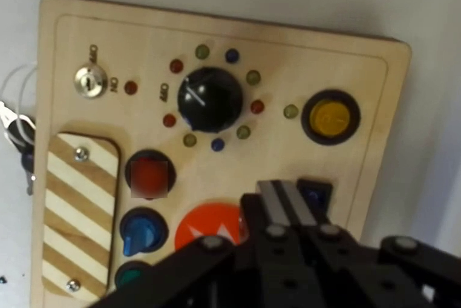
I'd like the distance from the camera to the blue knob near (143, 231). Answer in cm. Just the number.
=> 20.0
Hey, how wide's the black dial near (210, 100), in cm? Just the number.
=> 2.6
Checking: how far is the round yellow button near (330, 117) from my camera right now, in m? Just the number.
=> 0.178
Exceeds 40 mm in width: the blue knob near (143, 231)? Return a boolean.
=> False
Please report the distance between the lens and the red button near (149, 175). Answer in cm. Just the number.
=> 19.4
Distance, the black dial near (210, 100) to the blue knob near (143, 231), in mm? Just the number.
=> 67
